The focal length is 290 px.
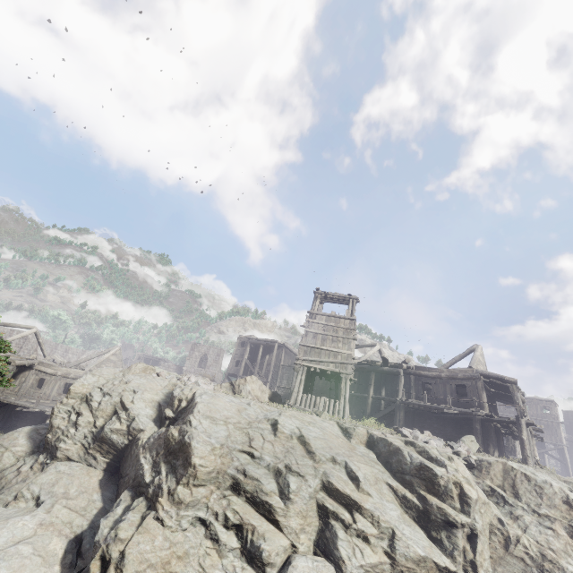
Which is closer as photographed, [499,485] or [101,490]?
[101,490]

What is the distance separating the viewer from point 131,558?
711cm

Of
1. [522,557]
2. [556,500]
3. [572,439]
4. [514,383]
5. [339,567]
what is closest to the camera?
[339,567]

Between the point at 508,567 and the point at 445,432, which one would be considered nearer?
the point at 508,567

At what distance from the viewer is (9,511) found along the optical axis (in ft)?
31.3

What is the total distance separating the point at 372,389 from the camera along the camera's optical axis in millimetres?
22984

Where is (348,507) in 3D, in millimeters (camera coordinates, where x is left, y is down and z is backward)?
(-1955, 6933, -9000)

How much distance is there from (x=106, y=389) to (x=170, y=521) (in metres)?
7.79

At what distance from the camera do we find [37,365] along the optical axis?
85.6 ft

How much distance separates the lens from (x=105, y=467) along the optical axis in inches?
455

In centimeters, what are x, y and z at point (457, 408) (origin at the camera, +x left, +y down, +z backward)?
(-1126, 802, -1881)

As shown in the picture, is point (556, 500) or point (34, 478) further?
point (34, 478)

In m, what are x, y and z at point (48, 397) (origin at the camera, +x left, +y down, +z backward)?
(20.77, 9.74, -25.03)

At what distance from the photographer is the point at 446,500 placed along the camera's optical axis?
967 cm

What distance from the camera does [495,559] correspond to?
9.54 m

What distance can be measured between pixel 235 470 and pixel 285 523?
2046 millimetres

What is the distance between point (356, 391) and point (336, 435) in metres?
15.2

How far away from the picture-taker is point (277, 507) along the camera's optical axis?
8.54 m

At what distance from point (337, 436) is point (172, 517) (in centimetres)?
651

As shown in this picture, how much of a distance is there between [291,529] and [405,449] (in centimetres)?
519

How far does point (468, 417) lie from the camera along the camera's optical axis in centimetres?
1895

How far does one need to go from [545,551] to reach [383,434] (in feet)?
18.6

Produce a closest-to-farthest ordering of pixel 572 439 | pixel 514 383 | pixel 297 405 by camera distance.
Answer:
pixel 297 405
pixel 514 383
pixel 572 439
